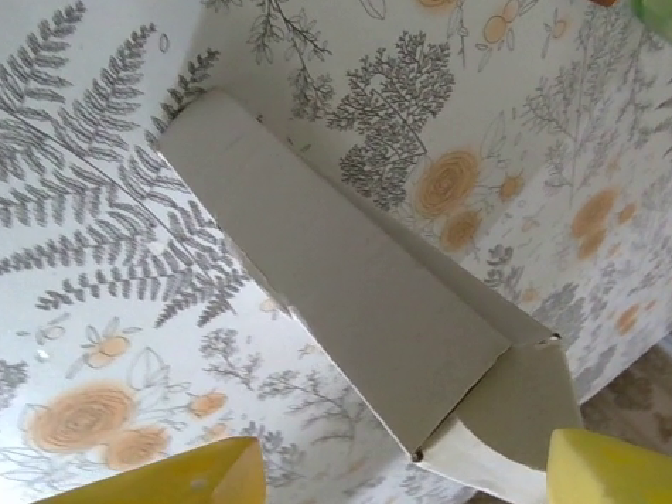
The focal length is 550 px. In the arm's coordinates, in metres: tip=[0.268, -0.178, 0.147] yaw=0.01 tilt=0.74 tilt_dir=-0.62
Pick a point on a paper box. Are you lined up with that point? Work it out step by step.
Paper box: pixel (464, 378)
Going straight down, the gripper lands at: (137, 105)
Gap right in the picture ~ 0.017 m
Gap up in the picture ~ 0.002 m
Picture right, in the arm's axes = (cos(yaw), sin(yaw)) = (cos(0.01), sin(0.01)) = (1.000, 0.010)
Picture up, in the arm's axes = (-sin(yaw), cos(yaw)) = (-0.010, 1.000)
Move = gap right * picture right + gap up * picture up = 0.017 * (1.000, 0.010) + 0.002 * (-0.010, 1.000) = (0.017, 0.002) m
New position = tip + move = (0.268, -0.178) + (0.017, 0.002) = (0.285, -0.176) m
Distance to move = sqrt(0.017**2 + 0.002**2) = 0.017 m
Lined up (within 0.02 m)? 0.017 < 0.02, so yes
